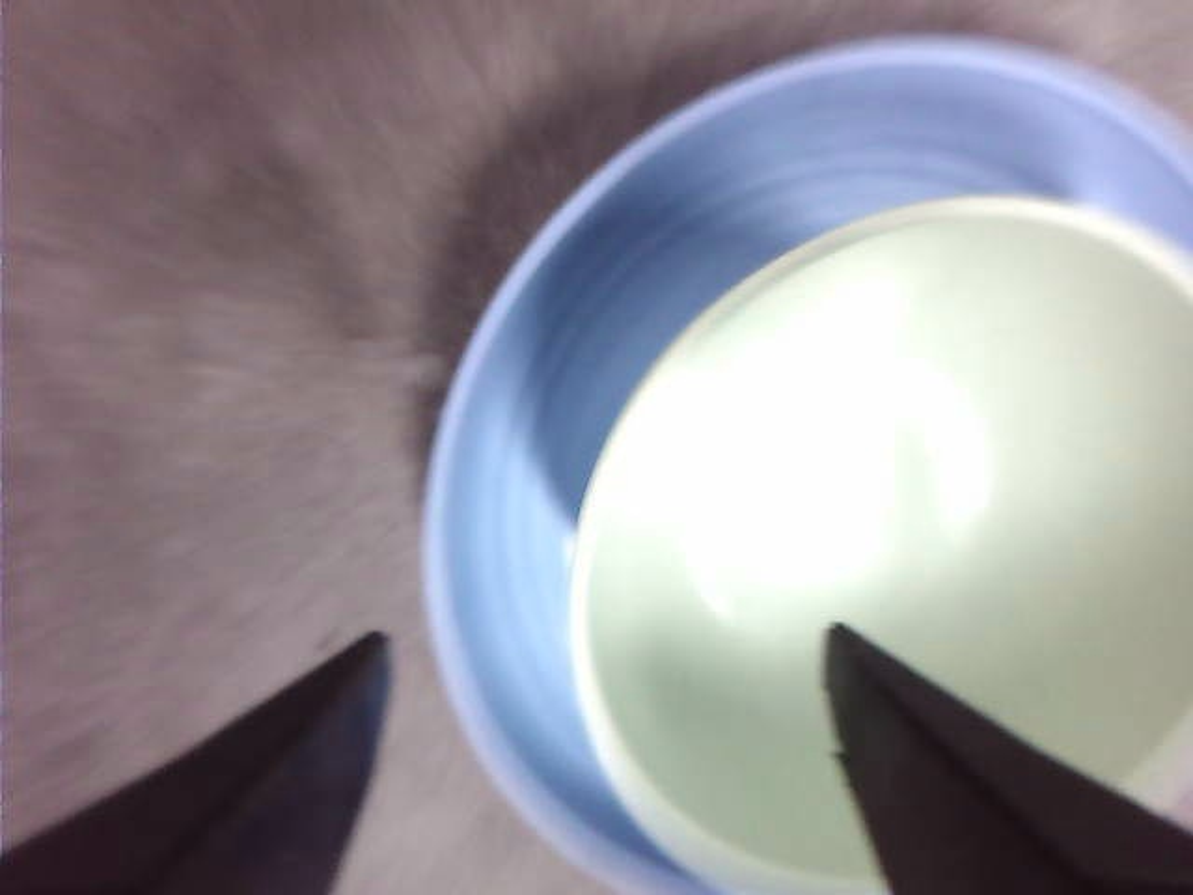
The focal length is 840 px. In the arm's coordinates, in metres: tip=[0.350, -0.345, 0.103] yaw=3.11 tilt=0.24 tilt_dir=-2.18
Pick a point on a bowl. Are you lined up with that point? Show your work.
Bowl: pixel (897, 541)
Going straight down, the gripper lands at: (595, 590)
Gap right in the picture ~ 0.079 m
Gap up in the picture ~ -0.007 m (as if seen from straight overhead; perspective puts the point's pixel above the landing spot)
Picture right, in the arm's axes = (cos(yaw), sin(yaw)) = (cos(3.11), sin(3.11)) = (-1.000, 0.032)
Picture up, in the arm's axes = (-sin(yaw), cos(yaw)) = (-0.032, -1.000)
Move = gap right * picture right + gap up * picture up = 0.079 * (-1.000, 0.032) + (-0.007) * (-0.032, -1.000) = (-0.079, 0.010) m
New position = tip + move = (0.350, -0.345) + (-0.079, 0.010) = (0.271, -0.335) m
Length of the move = sqrt((-0.079)**2 + 0.010**2) = 0.080 m
Lined up (within 0.02 m)? 0.080 >= 0.02, so no
